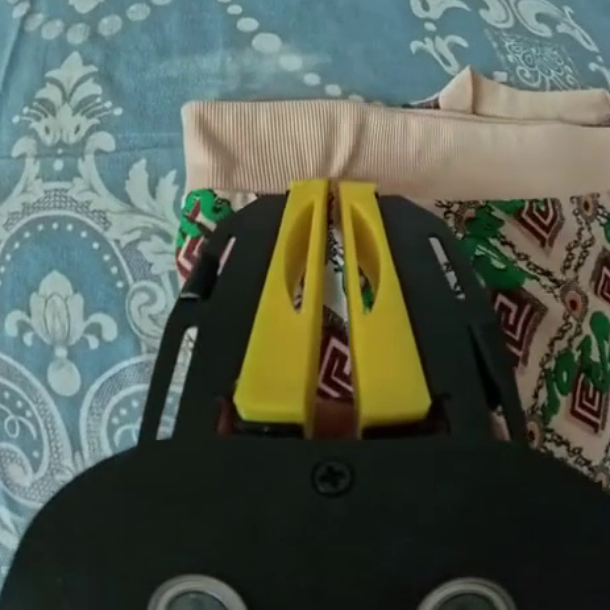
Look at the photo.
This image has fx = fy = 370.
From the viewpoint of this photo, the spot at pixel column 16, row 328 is 17.9 centimeters away.
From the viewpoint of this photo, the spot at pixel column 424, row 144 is 20.0 centimeters away.
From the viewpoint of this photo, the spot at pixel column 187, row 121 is 18.4 centimeters away.
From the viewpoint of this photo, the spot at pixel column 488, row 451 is 5.7 centimeters away.
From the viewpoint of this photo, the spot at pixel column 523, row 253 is 21.0 centimeters away.
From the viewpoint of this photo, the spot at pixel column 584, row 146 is 22.7 centimeters away.
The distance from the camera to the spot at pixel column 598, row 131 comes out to 23.4 centimeters.
